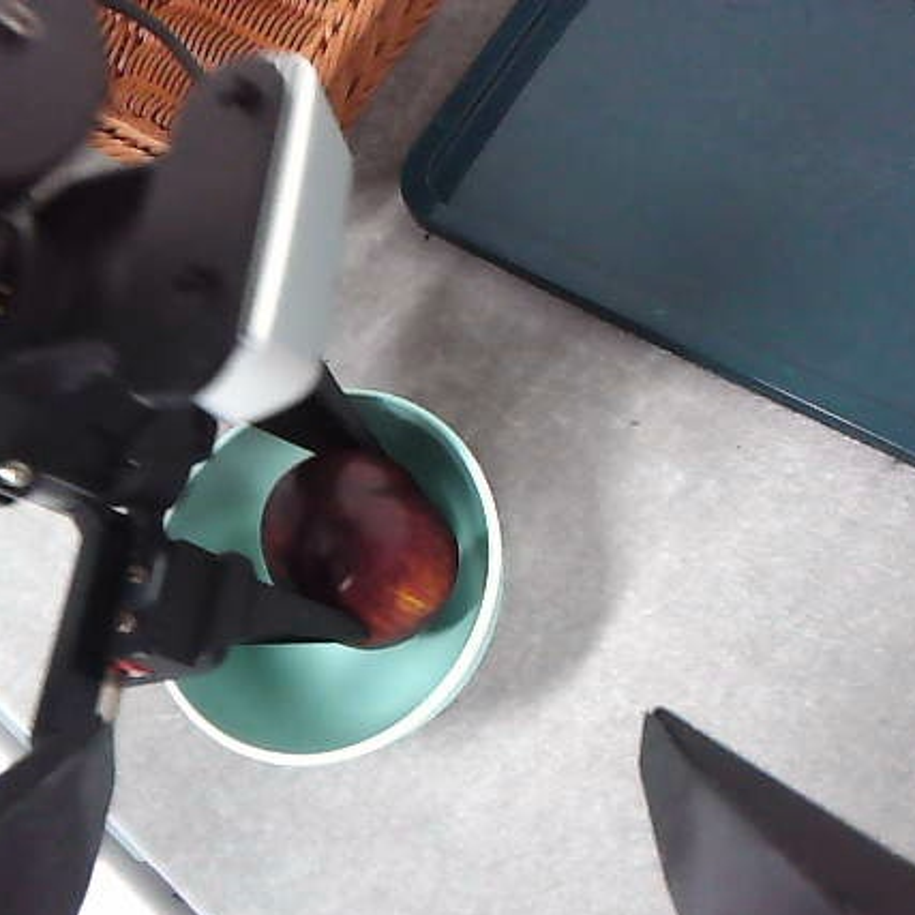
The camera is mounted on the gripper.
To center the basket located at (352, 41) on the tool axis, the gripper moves 0.9 cm to the left and 10.4 cm up.
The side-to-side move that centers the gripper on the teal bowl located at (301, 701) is 2.6 cm to the left.
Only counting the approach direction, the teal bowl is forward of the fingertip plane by 17.0 cm.
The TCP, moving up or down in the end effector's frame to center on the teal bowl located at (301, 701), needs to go 10.1 cm down.
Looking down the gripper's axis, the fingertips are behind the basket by 29.1 cm.
